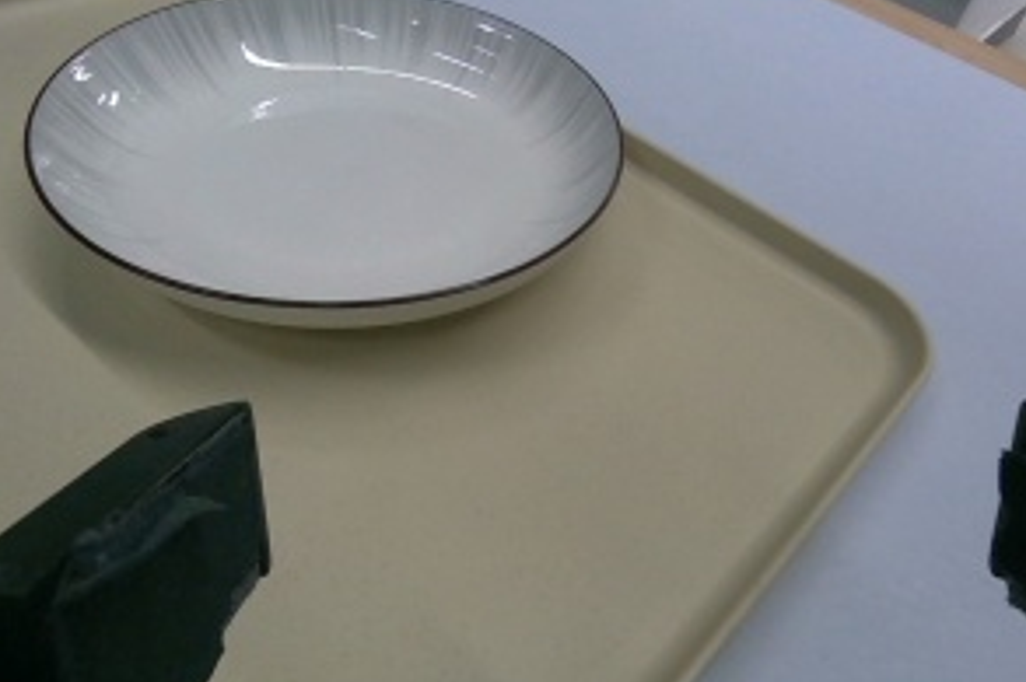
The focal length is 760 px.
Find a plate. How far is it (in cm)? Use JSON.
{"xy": [320, 138], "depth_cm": 28.0}
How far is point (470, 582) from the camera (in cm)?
18.0
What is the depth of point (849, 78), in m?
0.388
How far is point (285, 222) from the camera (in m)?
0.250
